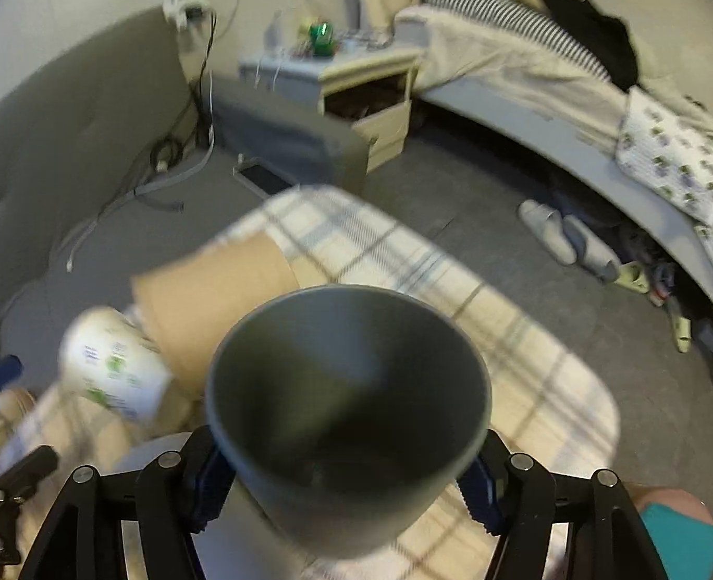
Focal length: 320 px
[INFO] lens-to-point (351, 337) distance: 11 cm
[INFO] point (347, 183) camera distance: 56 cm
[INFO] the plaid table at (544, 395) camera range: 20 cm
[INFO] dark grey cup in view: Yes
